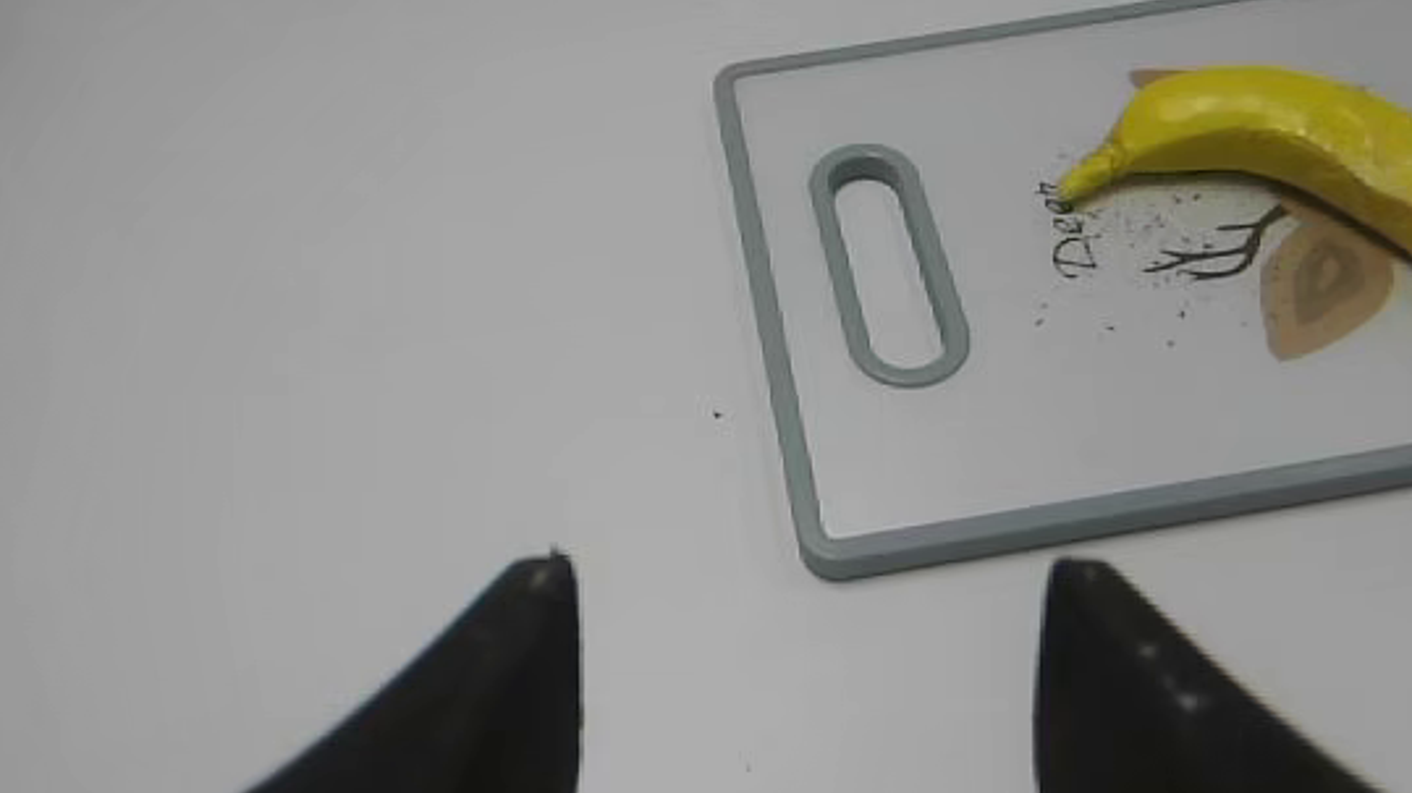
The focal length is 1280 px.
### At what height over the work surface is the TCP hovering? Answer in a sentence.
The tool tip's height over the work surface is 22.6 cm.

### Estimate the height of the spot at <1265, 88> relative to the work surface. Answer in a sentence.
Relative to the work surface, the height of the spot at <1265, 88> is 3.8 cm.

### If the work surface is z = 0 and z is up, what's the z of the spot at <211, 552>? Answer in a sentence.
Relative to the work surface, the height of the spot at <211, 552> is 0.0 cm.

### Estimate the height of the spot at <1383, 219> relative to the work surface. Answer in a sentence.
The spot at <1383, 219> is 1.9 cm above the work surface.

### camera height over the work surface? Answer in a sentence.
The lens's height over the work surface is 34.0 cm.

